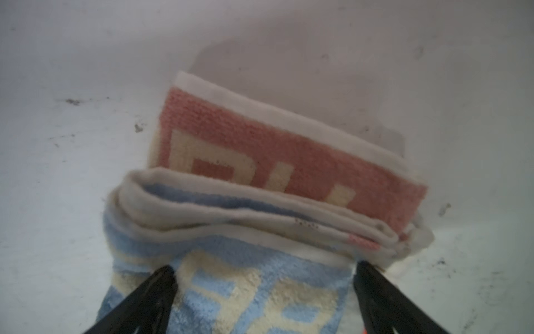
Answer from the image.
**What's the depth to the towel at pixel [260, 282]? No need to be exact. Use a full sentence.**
The picture puts the towel at pixel [260, 282] at a depth of 8cm.

